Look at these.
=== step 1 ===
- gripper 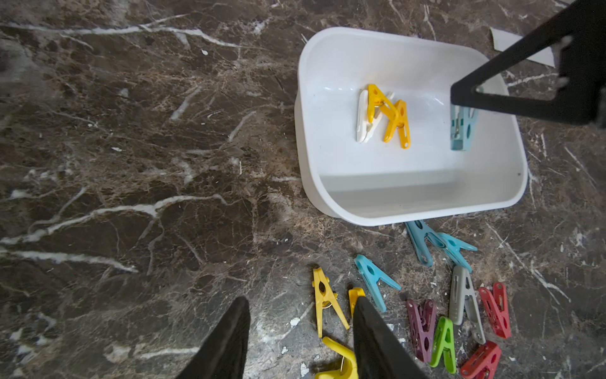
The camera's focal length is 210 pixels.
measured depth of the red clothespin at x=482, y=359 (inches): 9.1
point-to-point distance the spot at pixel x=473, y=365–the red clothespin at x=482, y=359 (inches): 0.5
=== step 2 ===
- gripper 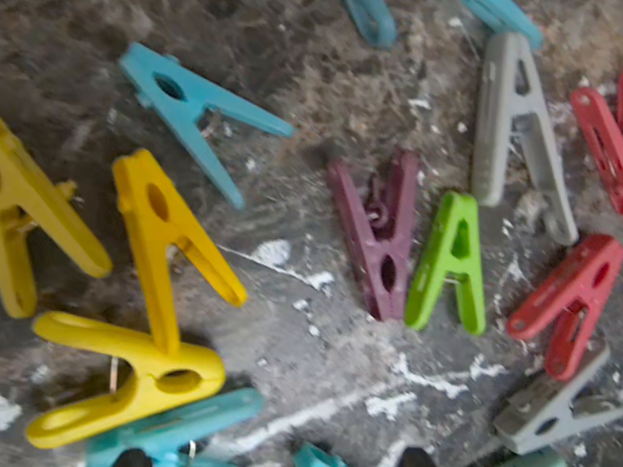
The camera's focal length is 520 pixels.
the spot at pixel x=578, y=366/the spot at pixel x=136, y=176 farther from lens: spot at pixel x=578, y=366
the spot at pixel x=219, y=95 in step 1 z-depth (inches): 8.4
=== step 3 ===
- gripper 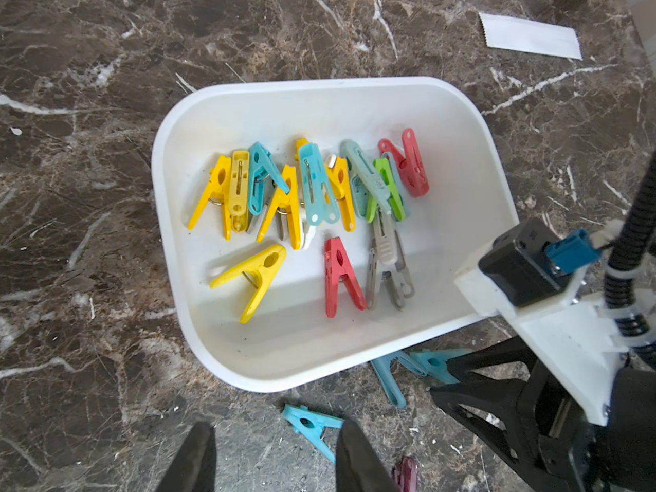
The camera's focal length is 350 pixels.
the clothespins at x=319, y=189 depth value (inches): 9.4
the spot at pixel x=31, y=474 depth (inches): 6.6
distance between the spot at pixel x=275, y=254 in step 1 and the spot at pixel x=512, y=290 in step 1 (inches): 12.4
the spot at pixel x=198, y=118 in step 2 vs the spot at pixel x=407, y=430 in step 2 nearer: spot at pixel x=198, y=118 in step 2
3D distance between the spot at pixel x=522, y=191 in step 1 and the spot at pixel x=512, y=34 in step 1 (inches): 13.2
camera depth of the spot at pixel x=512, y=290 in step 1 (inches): 10.8
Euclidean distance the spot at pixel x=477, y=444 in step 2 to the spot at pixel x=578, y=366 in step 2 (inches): 2.0
